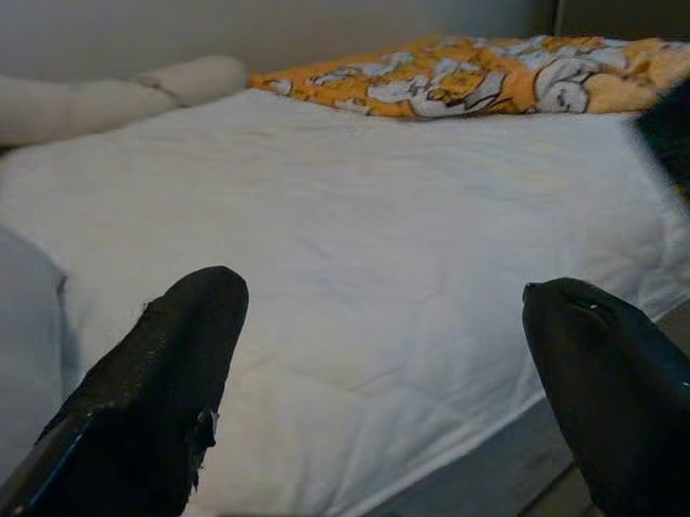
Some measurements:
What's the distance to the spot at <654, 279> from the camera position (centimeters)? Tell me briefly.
The camera depth at the spot at <654, 279> is 54.0 centimetres.
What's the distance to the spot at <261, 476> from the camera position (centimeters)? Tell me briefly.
The camera depth at the spot at <261, 476> is 32.8 centimetres.
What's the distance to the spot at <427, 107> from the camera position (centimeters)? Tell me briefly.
The camera depth at the spot at <427, 107> is 88.6 centimetres.
